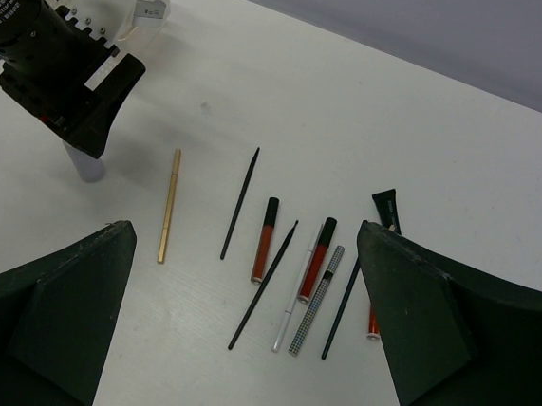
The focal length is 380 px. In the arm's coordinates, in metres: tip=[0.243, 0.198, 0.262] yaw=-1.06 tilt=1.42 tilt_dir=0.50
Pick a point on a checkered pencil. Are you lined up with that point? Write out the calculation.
Checkered pencil: at (298, 340)
Spot straight below the gripper: (232, 339)
Offset right in the picture ≈ 0.065 m
Offset up in the picture ≈ -0.001 m
Picture right, in the arm's axes = (cos(yaw), sin(yaw)) = (cos(-1.06), sin(-1.06)) = (0.489, -0.872)
Picture up, in the arm's axes = (-sin(yaw), cos(yaw)) = (0.872, 0.489)
Move = offset right · picture right + offset up · picture up = 0.065 · (0.489, -0.872) + (-0.001) · (0.872, 0.489) = (0.031, -0.057) m
New position = tip + move = (0.243, 0.198) + (0.031, -0.057) = (0.274, 0.141) m
Distance to move = √(0.031² + (-0.057)²) = 0.065 m
Lined up (within 0.02 m)? 0.065 ≥ 0.02, so no
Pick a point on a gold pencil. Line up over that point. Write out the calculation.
Gold pencil: at (177, 152)
Spot straight below the gripper: (232, 339)
Offset right in the picture ≈ -0.075 m
Offset up in the picture ≈ 0.223 m
Picture right, in the arm's axes = (cos(yaw), sin(yaw)) = (cos(-1.06), sin(-1.06)) = (0.489, -0.872)
Picture up, in the arm's axes = (-sin(yaw), cos(yaw)) = (0.872, 0.489)
Move = offset right · picture right + offset up · picture up = -0.075 · (0.489, -0.872) + 0.223 · (0.872, 0.489) = (0.158, 0.174) m
New position = tip + move = (0.243, 0.198) + (0.158, 0.174) = (0.401, 0.372) m
Distance to move = √(0.158² + 0.174²) = 0.235 m
Lined up to begin with (within 0.02 m)? 0.235 ≥ 0.02, so no
